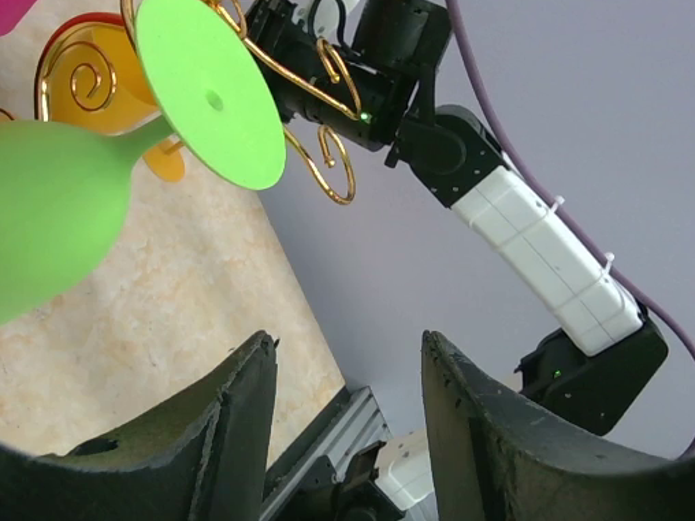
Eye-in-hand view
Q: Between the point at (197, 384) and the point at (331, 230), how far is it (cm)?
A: 80.4
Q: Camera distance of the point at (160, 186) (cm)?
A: 67.7
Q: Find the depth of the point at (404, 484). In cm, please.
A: 55.3
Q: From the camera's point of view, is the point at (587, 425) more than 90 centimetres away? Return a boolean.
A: false
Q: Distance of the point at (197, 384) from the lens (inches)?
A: 4.1
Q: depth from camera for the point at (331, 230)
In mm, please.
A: 905
